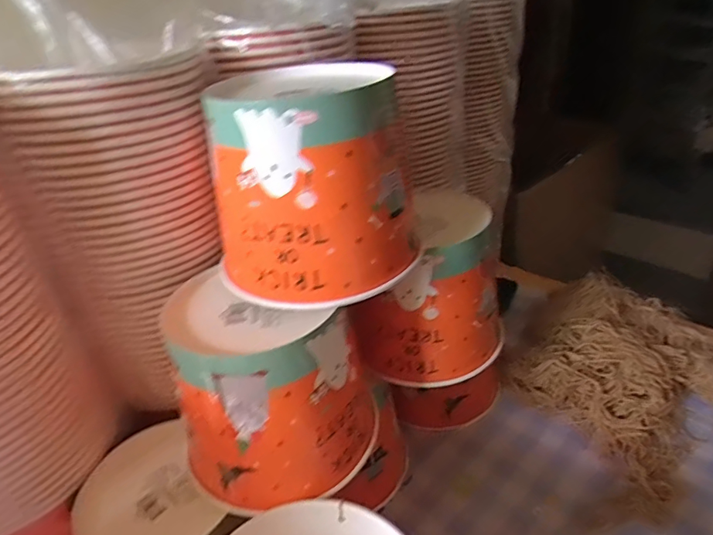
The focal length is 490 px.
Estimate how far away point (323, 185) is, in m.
0.29
